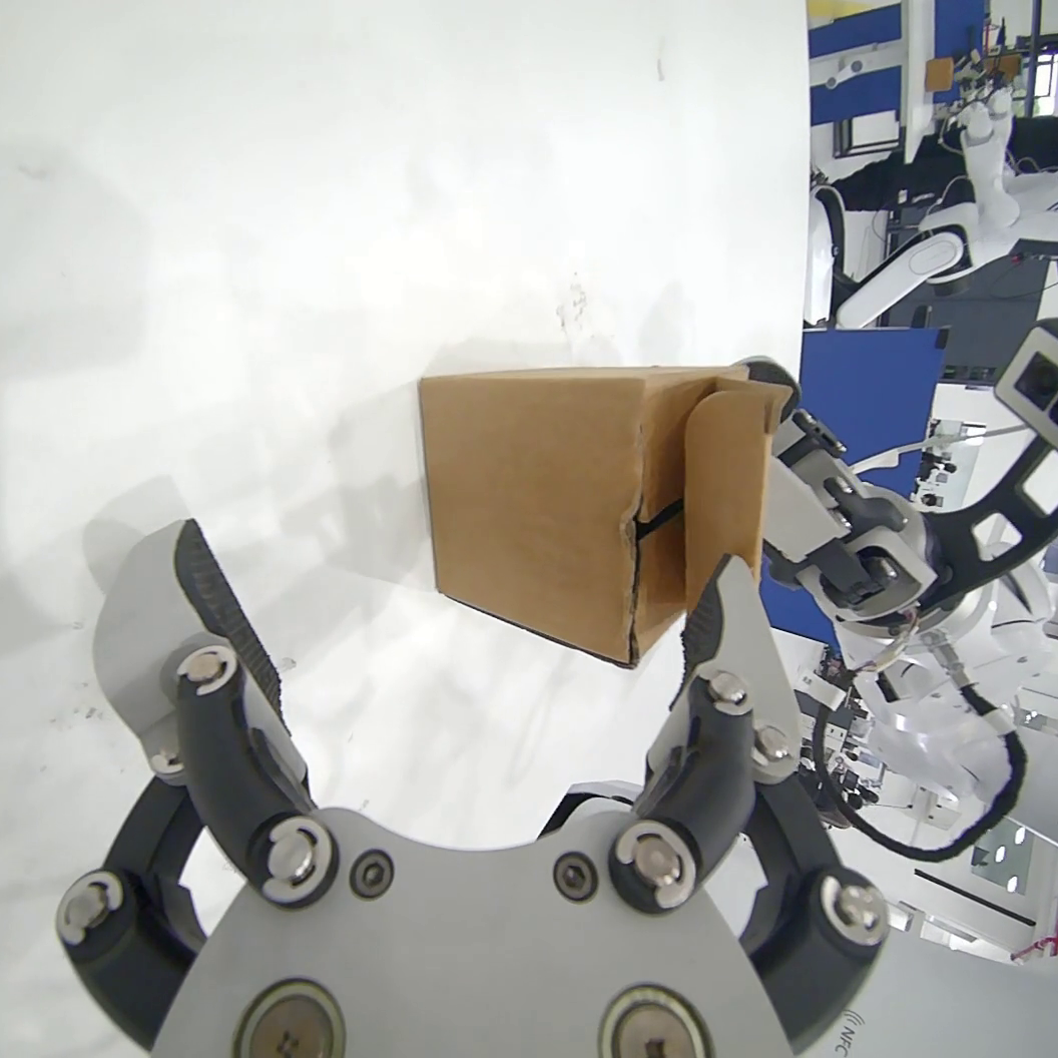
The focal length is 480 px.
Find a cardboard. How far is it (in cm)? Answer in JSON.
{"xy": [589, 501], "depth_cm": 13.1}
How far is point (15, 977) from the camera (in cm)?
10.9
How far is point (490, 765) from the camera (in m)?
0.250
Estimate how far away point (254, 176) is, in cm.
11.3
